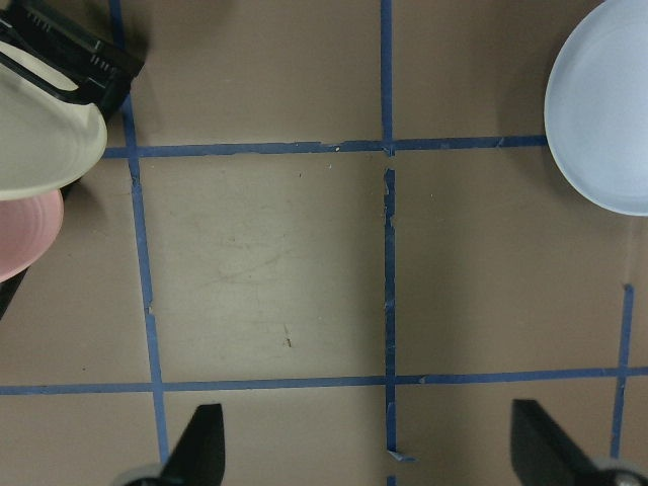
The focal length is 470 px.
Operator: camera to point <222, 353> distance pls
Robot: I'd estimate 477 millimeters.
Operator: What's the range from the camera to point <230, 431>?
Robot: I'd estimate 494 millimeters.
Operator: Find the distance between point <230, 431> and point <340, 319>.
Robot: I'd say 169 millimeters.
Operator: Would you say point <522, 270> sits under 200 millimeters away from the camera?
Robot: nope
Operator: So how far away from us is point <230, 139> in this picture?
Robot: I'd estimate 436 millimeters.
Operator: Measure how far point <522, 270> and point <452, 244> are from each other.
Robot: Approximately 76 millimeters.
Operator: What's the camera depth reading for point <340, 319>?
Robot: 471 millimeters from the camera.
